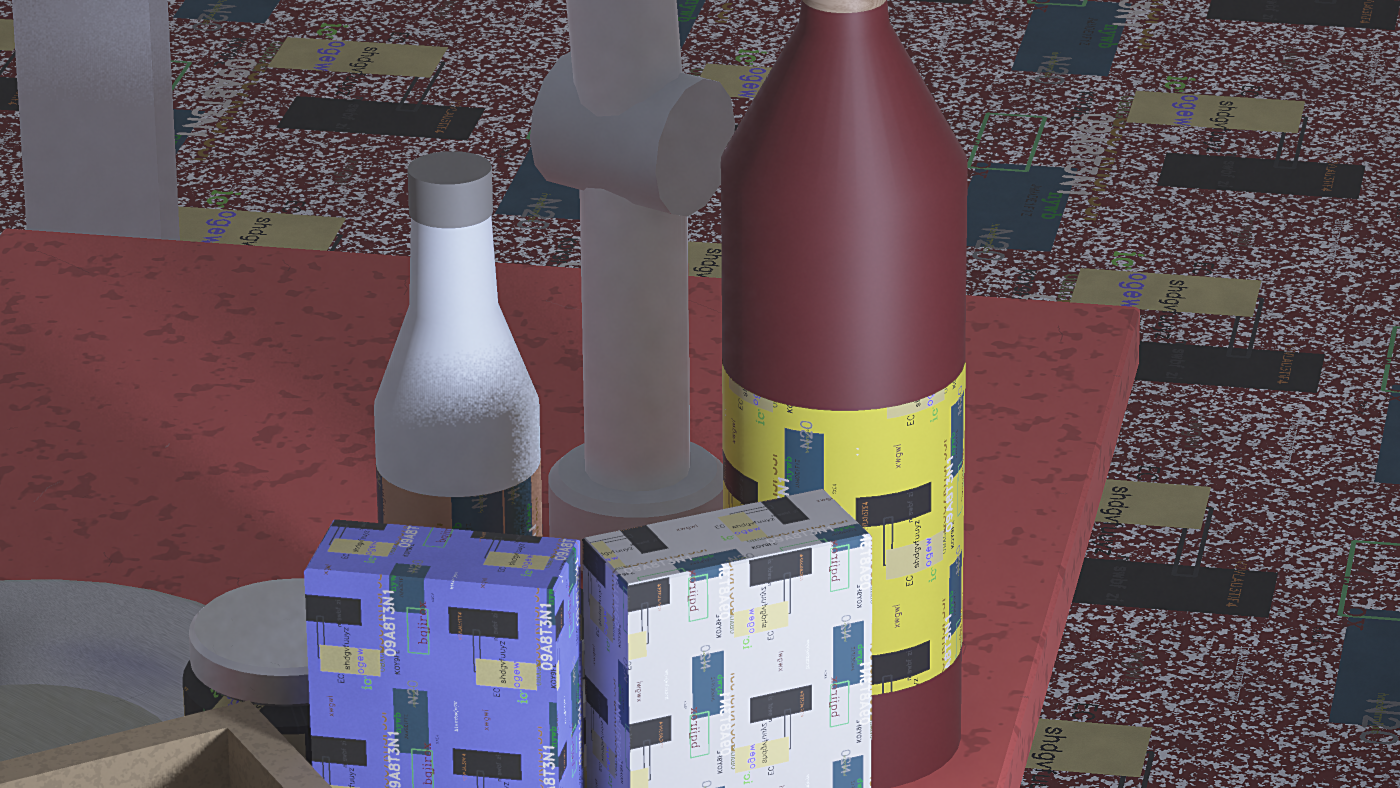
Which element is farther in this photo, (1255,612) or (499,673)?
(1255,612)

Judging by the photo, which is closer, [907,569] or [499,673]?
[499,673]

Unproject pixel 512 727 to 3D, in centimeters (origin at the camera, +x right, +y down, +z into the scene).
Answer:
(-6.1, 10.9, 191.4)

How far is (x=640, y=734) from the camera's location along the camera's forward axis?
6.329ft

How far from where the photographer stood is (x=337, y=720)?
192.6cm

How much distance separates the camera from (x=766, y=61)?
438.4 cm

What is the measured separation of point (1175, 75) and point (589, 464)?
6.894 feet

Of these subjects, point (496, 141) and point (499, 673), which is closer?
point (499, 673)

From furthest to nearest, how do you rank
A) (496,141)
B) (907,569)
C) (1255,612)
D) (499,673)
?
(496,141) > (1255,612) > (907,569) > (499,673)

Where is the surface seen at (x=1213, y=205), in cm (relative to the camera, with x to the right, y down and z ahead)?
(36.1, -13.3, 413.6)

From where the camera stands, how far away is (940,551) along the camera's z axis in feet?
6.978

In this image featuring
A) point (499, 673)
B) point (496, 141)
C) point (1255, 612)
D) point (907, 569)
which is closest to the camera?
point (499, 673)

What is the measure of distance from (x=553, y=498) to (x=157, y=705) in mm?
194

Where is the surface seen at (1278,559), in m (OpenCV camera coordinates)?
(0.359, 0.103, 3.643)

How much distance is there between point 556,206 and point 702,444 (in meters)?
1.740

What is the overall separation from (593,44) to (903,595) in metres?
0.252

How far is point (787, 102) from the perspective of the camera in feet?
6.758

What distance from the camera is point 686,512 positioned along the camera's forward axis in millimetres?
2291

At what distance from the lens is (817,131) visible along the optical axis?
2.053 m

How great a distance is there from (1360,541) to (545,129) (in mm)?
1509

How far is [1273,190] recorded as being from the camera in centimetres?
415.9

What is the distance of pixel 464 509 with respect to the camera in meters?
2.117

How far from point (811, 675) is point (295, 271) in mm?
677
